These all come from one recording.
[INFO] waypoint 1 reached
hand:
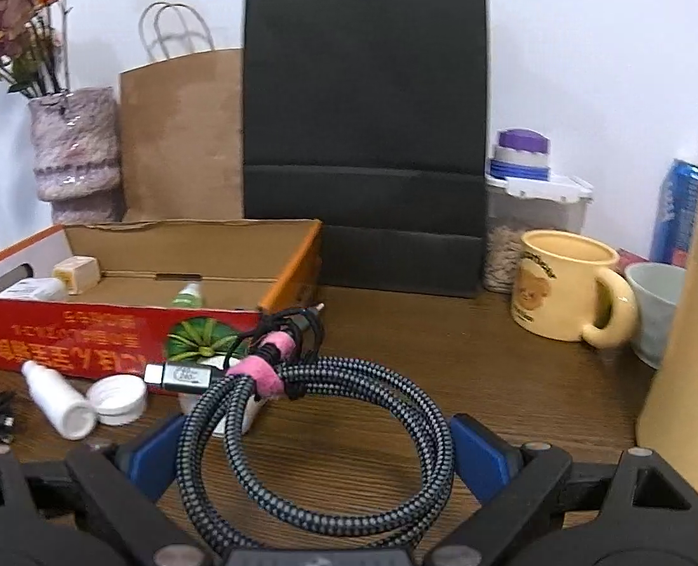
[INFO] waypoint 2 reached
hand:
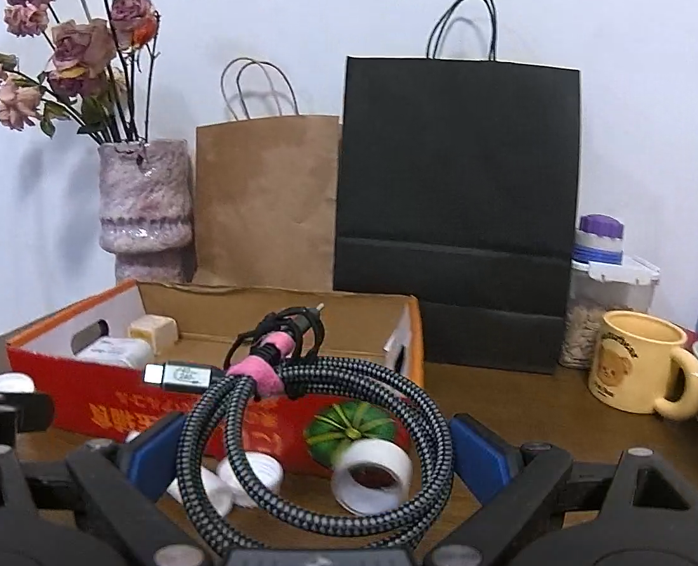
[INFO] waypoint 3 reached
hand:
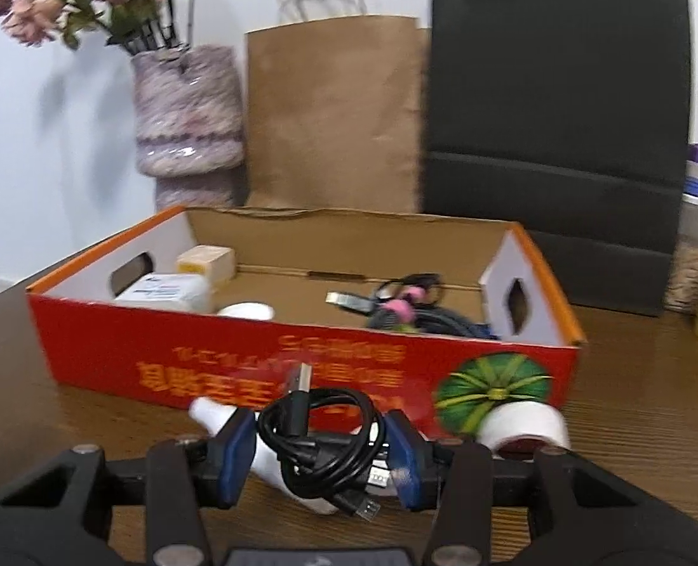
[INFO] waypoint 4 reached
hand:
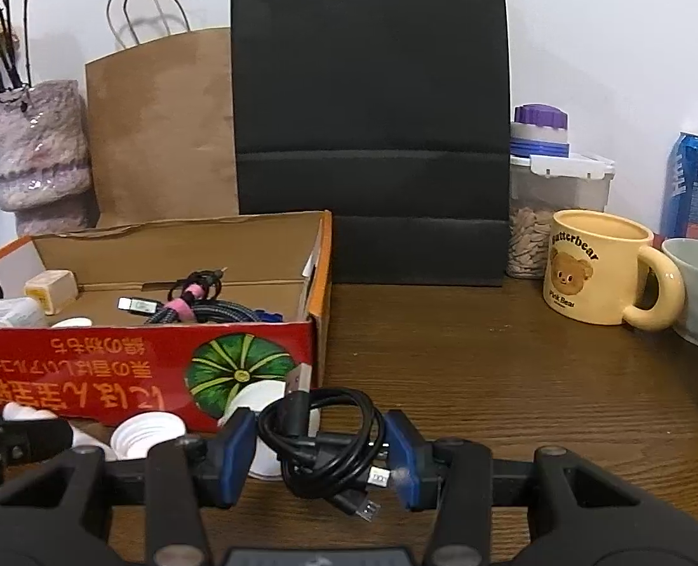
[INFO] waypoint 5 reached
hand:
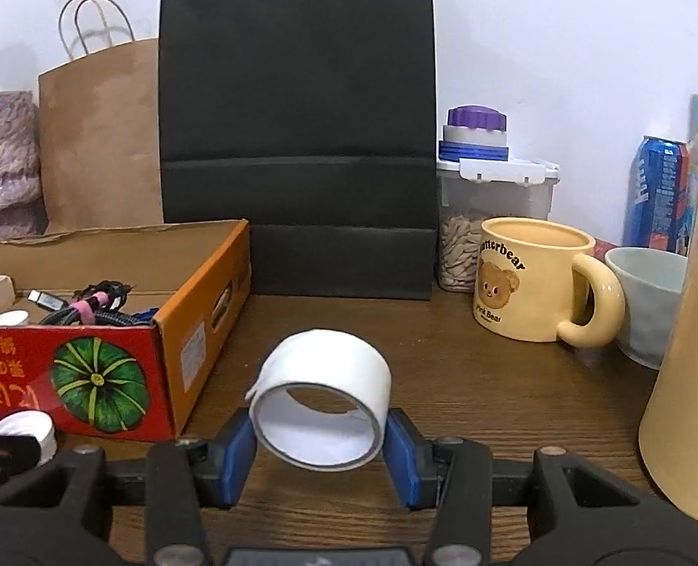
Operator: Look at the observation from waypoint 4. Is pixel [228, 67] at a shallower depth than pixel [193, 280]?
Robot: Nope
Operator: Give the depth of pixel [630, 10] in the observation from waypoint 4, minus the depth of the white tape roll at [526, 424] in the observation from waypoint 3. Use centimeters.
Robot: 22.6 cm
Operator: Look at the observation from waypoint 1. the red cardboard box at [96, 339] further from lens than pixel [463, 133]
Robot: Nope
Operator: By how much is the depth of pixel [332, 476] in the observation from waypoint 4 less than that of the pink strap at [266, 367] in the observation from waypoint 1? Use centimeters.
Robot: 3.0 cm
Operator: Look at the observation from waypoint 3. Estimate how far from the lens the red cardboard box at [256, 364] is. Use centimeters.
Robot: Approximately 23.9 cm
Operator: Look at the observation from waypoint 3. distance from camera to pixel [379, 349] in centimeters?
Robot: Approximately 22.2 cm
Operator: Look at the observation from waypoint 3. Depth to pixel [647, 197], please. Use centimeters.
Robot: Approximately 36.6 cm
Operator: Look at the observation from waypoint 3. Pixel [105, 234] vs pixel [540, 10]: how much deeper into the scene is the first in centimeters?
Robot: Approximately 37.4 cm
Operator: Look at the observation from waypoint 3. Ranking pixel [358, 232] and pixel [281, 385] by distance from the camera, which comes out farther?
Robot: Pixel [358, 232]
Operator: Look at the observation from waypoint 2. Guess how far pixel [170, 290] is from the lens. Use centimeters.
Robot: Approximately 52.6 cm
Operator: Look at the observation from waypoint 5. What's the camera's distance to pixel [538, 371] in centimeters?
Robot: Approximately 30.2 cm
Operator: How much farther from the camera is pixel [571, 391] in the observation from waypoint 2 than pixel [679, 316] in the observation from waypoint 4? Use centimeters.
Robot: 13.0 cm
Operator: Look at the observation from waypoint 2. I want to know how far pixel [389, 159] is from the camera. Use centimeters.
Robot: Approximately 48.3 cm
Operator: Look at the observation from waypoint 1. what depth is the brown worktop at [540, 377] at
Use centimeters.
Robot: Approximately 33.6 cm
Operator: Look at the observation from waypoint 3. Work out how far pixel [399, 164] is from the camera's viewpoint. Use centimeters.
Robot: Approximately 47.1 cm
